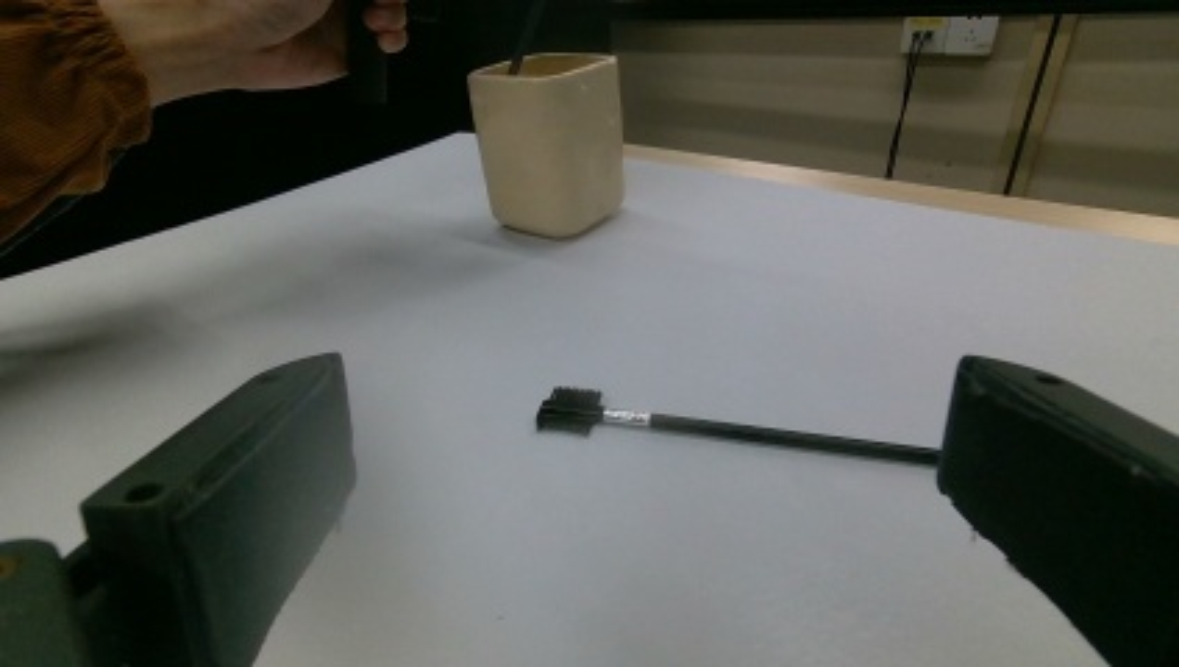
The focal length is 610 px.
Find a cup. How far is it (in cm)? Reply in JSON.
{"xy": [546, 109], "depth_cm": 37.3}
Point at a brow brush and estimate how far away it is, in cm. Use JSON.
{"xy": [571, 409], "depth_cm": 26.5}
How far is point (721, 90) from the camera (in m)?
1.559
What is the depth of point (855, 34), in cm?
132.6
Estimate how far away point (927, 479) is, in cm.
21.8
